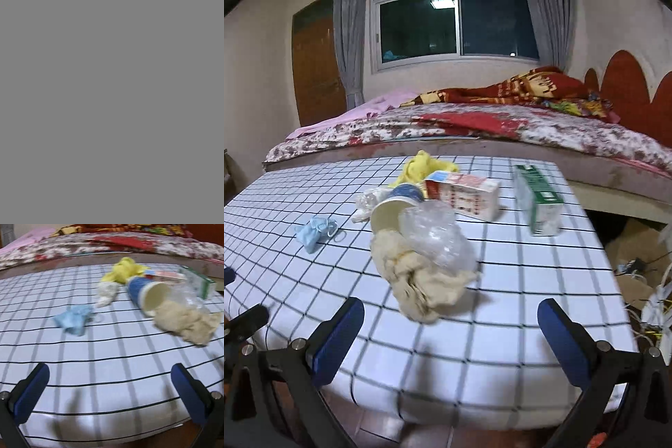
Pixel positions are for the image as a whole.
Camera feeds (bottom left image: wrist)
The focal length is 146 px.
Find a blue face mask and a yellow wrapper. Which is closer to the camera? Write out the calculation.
Blue face mask: at (73, 318), depth: about 23.1 cm
Yellow wrapper: at (125, 270), depth: about 36.6 cm
Depths: 23.1 < 36.6
Closer: blue face mask
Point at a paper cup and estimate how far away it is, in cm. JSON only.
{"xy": [148, 296], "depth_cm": 24.0}
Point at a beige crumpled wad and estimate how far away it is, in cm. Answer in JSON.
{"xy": [188, 322], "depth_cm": 20.0}
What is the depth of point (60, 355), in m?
0.201
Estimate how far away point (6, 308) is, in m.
0.308
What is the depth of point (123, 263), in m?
0.367
